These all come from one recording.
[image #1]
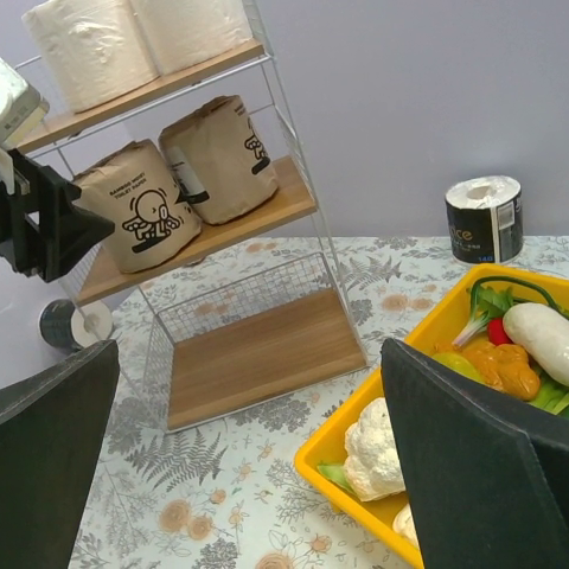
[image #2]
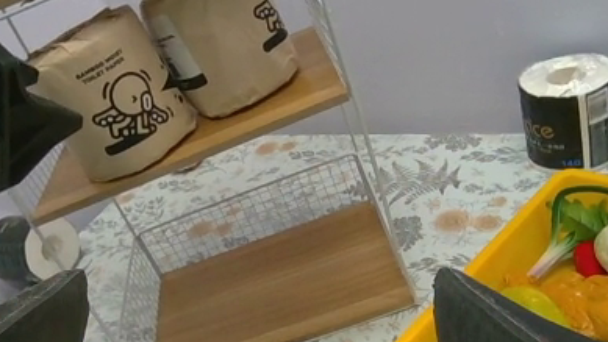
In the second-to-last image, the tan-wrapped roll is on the left.
